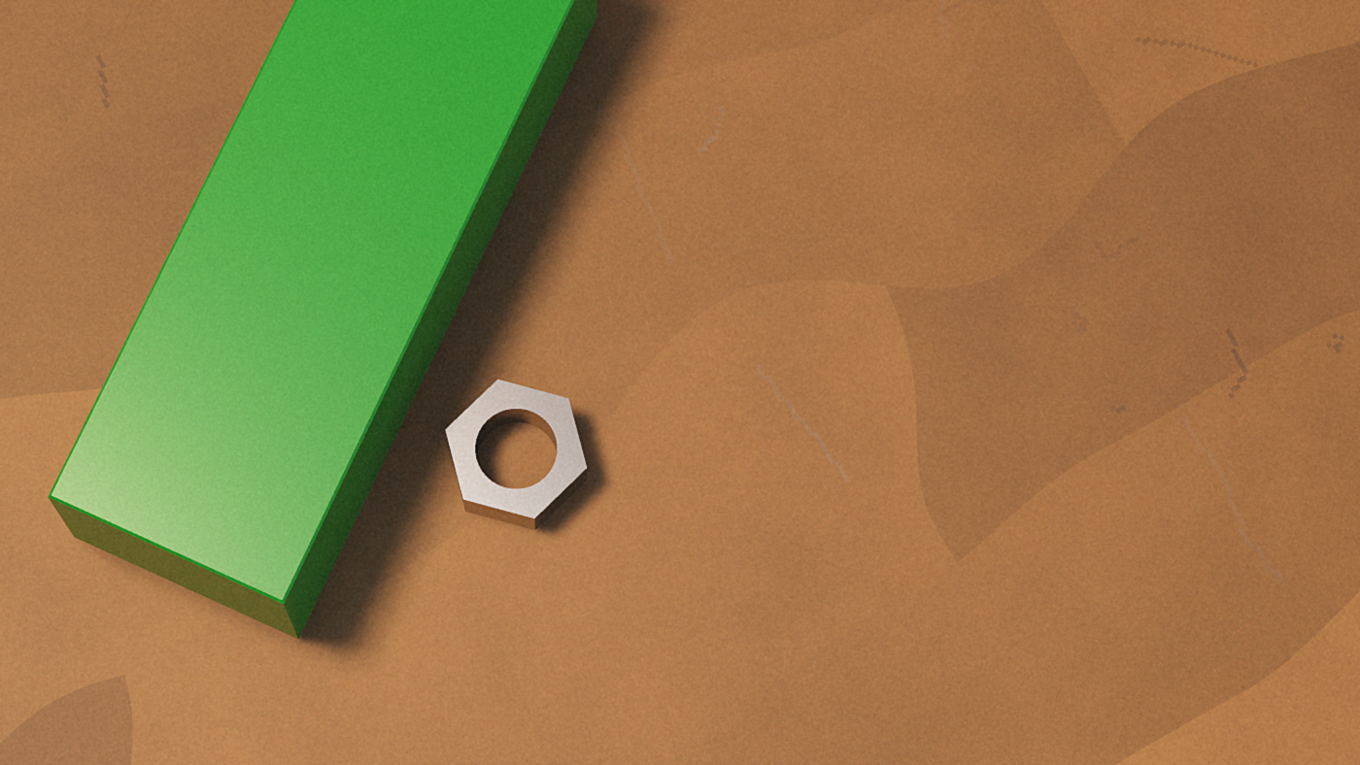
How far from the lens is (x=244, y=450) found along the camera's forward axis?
0.612 m

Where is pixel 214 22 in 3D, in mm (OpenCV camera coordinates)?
(-73, -56, 661)

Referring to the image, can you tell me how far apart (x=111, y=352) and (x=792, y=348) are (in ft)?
0.345

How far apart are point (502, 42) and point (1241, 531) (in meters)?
0.136

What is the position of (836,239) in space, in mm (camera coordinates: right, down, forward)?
(24, -22, 656)

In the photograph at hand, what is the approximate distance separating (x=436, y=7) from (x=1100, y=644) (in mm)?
140

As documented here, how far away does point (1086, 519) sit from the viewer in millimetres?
647

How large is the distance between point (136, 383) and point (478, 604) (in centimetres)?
6.5

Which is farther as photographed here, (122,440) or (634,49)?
(634,49)

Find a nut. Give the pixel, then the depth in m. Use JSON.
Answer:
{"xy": [509, 410], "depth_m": 0.639}

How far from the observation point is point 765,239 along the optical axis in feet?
2.150

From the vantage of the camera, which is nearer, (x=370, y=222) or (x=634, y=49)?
(x=370, y=222)

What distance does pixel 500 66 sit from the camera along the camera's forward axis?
626 millimetres

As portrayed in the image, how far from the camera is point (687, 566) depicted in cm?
64.4

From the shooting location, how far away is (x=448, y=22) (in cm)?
62.7

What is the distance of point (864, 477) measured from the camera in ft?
2.125

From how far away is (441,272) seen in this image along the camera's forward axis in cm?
61.9
